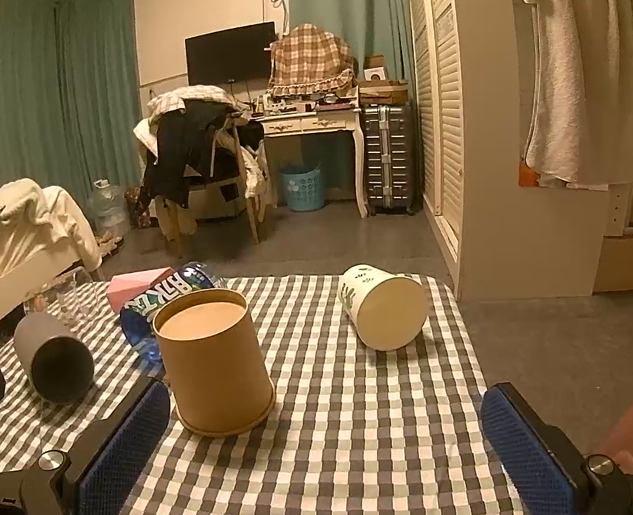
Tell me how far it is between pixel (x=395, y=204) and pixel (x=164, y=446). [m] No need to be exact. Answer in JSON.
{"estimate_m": 2.26}
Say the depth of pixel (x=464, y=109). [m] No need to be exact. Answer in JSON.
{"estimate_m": 1.07}
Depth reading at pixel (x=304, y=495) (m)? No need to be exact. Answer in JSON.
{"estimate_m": 0.20}
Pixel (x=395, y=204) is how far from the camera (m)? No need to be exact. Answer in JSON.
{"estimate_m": 2.36}
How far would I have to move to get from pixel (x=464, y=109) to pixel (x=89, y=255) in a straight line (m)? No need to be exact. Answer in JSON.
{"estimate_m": 1.65}
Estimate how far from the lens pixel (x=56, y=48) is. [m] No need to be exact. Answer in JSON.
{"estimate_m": 2.58}
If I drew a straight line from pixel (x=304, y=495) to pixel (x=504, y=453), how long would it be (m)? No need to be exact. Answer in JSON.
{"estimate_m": 0.16}
